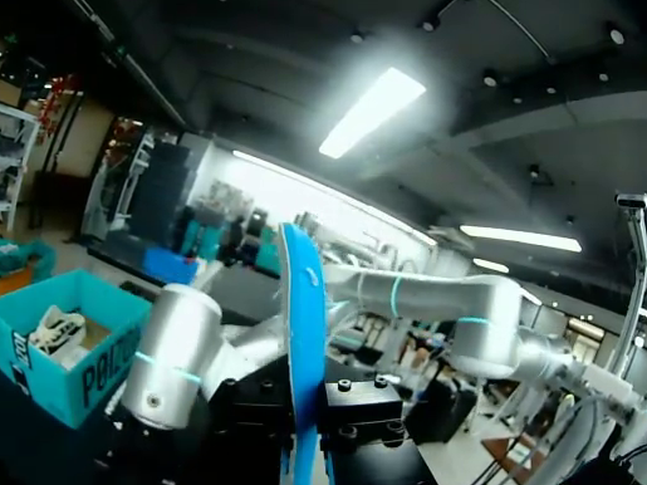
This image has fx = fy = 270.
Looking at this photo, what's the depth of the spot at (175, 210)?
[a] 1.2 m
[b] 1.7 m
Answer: b
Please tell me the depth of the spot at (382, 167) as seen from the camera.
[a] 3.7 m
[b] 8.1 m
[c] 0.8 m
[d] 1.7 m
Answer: a
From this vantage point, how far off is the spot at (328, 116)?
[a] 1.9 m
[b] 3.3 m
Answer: b
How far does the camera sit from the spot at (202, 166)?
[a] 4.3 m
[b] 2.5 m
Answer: a
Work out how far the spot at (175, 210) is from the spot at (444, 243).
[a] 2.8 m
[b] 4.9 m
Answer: b
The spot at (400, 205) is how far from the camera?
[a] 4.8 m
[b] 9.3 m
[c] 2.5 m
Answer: a
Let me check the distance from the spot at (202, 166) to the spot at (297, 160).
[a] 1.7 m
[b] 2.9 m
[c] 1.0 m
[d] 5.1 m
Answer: a
